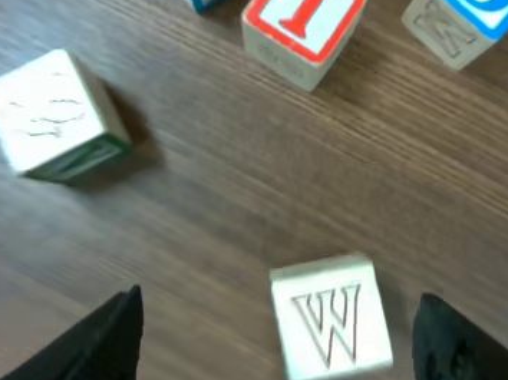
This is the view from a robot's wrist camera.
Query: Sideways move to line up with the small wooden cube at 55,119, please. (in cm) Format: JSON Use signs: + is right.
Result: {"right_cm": -6.8}
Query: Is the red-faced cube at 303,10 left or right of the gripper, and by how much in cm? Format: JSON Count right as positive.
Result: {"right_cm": 0.8}
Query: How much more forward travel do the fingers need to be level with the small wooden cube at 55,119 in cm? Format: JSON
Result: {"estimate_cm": 5.8}
